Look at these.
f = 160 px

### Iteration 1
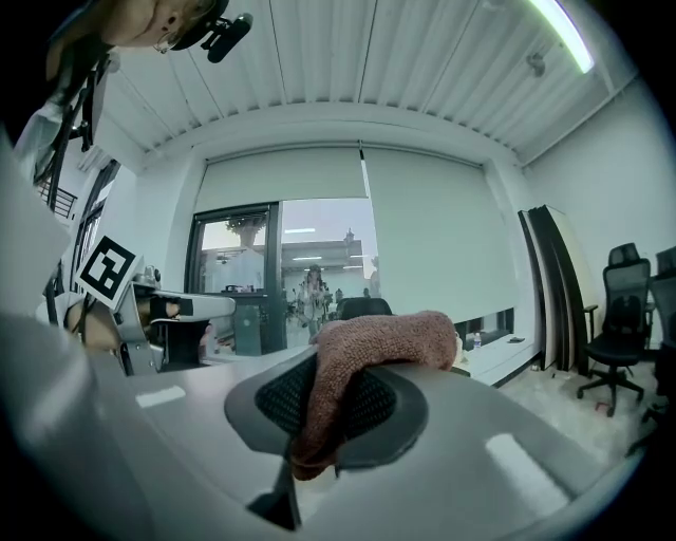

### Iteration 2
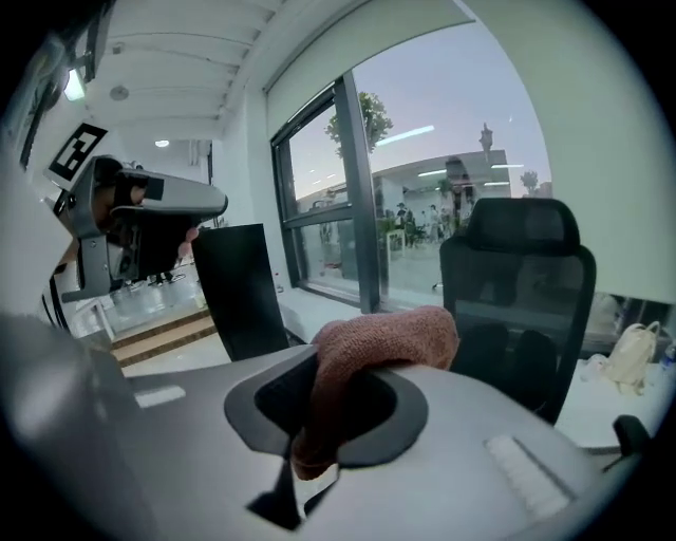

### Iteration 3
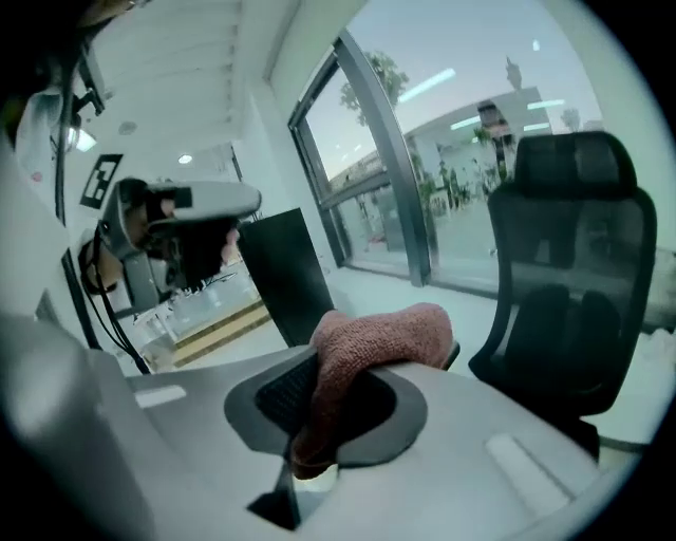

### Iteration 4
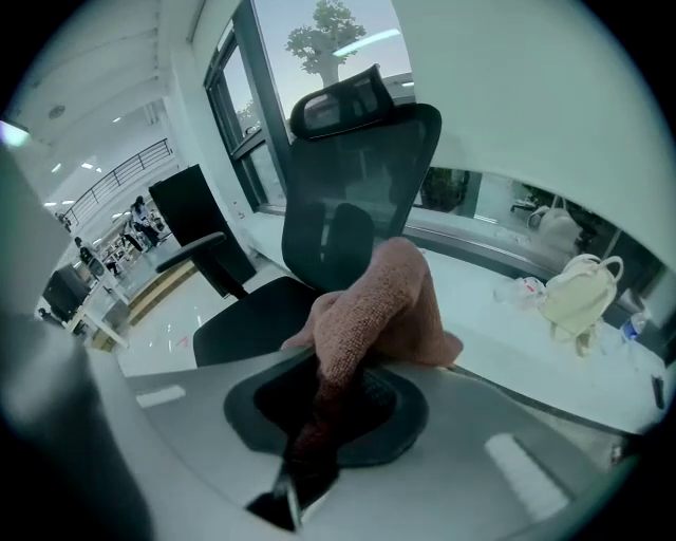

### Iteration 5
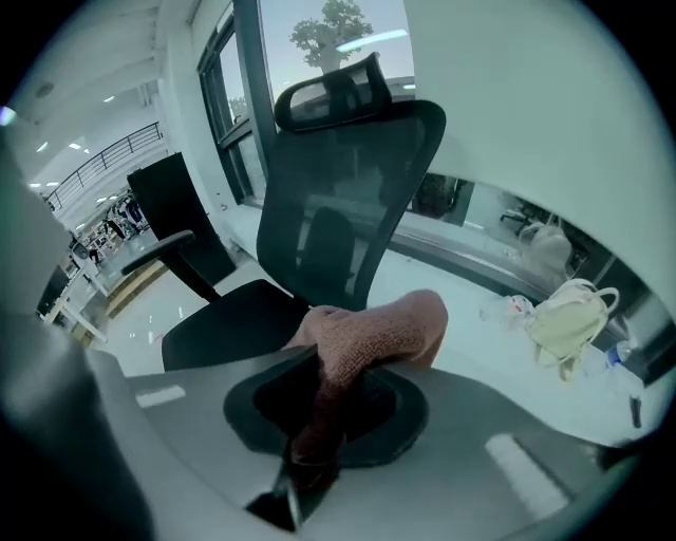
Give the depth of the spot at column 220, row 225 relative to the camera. 1.51 m.
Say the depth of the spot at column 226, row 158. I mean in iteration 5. 1.27 m.
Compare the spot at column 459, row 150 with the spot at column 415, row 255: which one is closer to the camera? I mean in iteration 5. The spot at column 459, row 150.
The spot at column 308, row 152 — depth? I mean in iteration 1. 1.43 m.
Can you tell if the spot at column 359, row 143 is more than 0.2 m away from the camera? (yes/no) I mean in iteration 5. Yes.
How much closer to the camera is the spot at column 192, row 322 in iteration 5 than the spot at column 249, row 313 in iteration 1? 0.91 m.
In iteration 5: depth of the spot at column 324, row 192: 0.36 m.
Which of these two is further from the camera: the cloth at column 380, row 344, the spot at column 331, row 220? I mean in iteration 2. The spot at column 331, row 220.
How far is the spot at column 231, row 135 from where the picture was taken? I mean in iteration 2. 1.39 m.
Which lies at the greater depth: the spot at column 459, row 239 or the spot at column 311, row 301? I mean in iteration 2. The spot at column 311, row 301.
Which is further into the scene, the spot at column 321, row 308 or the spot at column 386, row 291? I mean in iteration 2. The spot at column 321, row 308.
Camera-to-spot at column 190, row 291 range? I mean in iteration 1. 1.21 m.
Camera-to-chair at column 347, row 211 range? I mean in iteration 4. 0.42 m.
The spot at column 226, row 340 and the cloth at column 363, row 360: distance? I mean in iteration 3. 2.32 m.
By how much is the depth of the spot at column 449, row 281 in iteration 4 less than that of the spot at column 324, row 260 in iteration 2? 0.89 m.
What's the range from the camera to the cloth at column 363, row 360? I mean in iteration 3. 0.07 m.
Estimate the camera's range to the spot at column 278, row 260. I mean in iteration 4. 1.28 m.
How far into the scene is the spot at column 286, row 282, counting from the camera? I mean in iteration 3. 0.90 m.
